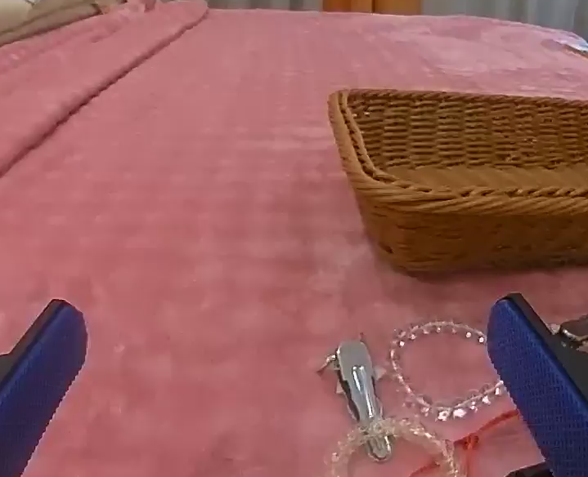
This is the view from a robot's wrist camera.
Question: Camera-to-brown wicker basket at 534,224 range?
Answer: It's 23.7 centimeters away.

Question: How far apart, point to point, are the brown wicker basket at 534,224 and the silver clip at 362,387?
Answer: 12.1 centimeters

Question: At what distance from the camera does the surface at 458,4 appear?
Answer: I'd estimate 190.0 centimeters.

Question: What is the range offset of the surface at 482,86 behind the blanket at 166,195?
Answer: It's 25.0 centimeters farther away.

